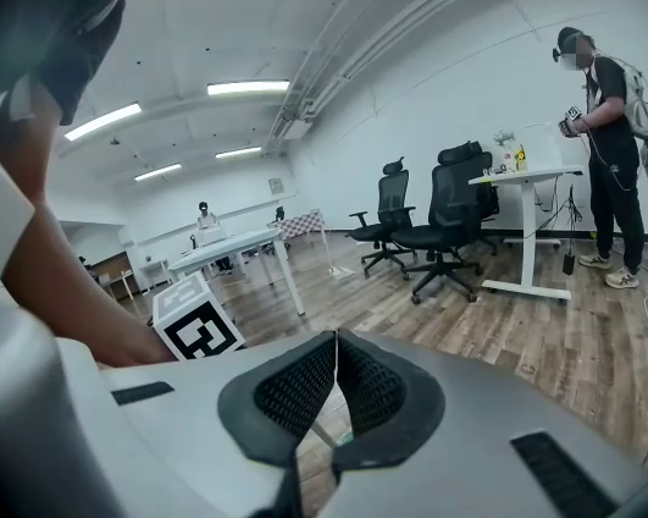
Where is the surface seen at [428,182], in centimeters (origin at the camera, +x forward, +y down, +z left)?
(213.6, -102.5, -142.9)

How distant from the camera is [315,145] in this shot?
13.675 ft

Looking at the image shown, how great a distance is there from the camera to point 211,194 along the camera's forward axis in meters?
4.813

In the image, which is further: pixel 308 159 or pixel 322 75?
pixel 308 159

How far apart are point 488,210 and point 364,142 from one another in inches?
94.91

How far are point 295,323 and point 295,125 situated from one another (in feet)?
13.135

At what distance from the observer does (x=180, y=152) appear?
3.444 m

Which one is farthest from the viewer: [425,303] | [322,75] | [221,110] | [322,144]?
[322,144]

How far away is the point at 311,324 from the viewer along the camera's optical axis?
1390 millimetres

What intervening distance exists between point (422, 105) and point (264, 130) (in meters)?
4.046

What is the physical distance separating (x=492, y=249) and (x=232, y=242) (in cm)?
234.5

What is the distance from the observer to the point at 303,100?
2.854 metres

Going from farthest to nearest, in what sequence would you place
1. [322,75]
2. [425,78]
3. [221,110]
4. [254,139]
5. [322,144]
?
1. [254,139]
2. [322,144]
3. [221,110]
4. [322,75]
5. [425,78]

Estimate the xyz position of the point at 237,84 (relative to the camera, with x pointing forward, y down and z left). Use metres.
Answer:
(1.725, -2.273, 1.224)

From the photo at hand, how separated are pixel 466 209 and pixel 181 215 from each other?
20.457 ft

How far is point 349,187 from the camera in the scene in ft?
12.020

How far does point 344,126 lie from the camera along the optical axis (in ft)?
9.965

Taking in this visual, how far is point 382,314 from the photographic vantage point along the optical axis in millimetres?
1223

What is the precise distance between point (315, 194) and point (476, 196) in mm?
4517

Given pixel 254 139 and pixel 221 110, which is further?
pixel 254 139

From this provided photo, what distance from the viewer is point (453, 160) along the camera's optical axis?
3.845 ft

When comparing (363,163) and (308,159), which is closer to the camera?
(363,163)

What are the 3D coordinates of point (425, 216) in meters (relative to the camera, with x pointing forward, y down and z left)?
(2.415, -0.601, -1.488)
